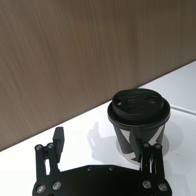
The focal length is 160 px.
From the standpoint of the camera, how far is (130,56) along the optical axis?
0.434m

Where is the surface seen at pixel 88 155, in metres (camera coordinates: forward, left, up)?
(0.315, 0.018, -0.113)

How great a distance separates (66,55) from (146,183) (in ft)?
0.996

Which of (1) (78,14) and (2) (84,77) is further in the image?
(2) (84,77)

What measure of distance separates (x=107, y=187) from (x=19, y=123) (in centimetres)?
32.0

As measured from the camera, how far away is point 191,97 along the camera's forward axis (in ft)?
1.345

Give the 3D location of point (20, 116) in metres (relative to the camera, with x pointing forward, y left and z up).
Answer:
(0.350, 0.172, -0.041)

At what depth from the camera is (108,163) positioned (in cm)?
29.2

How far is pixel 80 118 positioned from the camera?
1.378 feet

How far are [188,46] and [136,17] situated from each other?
0.819 feet

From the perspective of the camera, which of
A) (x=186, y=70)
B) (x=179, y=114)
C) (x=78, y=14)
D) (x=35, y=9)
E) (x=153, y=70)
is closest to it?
(x=35, y=9)

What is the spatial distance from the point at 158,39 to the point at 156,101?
292mm

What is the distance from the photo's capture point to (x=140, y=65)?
46.5 cm

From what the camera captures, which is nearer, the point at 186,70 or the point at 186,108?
the point at 186,108

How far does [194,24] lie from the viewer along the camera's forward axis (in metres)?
0.509

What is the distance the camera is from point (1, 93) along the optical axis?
12.27 inches

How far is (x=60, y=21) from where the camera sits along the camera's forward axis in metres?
0.312
